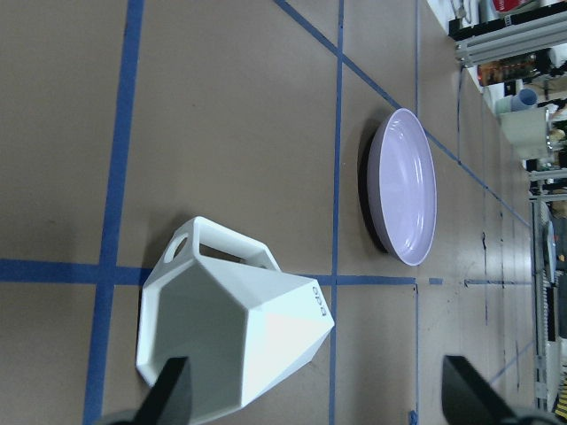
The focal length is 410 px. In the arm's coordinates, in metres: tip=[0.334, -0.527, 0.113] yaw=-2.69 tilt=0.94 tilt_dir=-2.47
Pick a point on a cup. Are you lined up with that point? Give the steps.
Cup: pixel (235, 346)
Where the gripper would land if lowered vertically: (217, 341)
Error right in the picture ~ 0.002 m
Error up in the picture ~ -0.002 m
Picture right, in the arm's axes = (cos(yaw), sin(yaw)) = (cos(-2.69), sin(-2.69)) = (-0.900, -0.436)
Picture up, in the arm's axes = (-sin(yaw), cos(yaw)) = (0.436, -0.900)
Move = error right * picture right + error up * picture up = 0.002 * (-0.900, -0.436) + (-0.002) * (0.436, -0.900) = (-0.003, 0.001) m
New position = tip + move = (0.334, -0.527) + (-0.003, 0.001) = (0.331, -0.526) m
Length of the move = sqrt((-0.003)**2 + 0.001**2) = 0.003 m
Lined up (within 0.02 m)? 0.003 < 0.02, so yes
